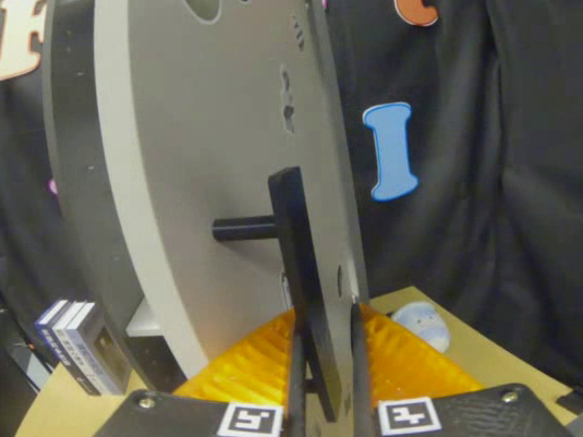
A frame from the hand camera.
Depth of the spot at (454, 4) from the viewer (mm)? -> 911 millimeters
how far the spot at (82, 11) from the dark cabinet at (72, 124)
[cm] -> 21.0 centimeters
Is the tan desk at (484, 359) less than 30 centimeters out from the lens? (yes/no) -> no
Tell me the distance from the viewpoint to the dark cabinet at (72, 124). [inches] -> 17.0 inches
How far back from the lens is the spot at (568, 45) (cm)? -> 71.0 centimeters
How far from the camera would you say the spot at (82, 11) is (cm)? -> 39.3 centimeters
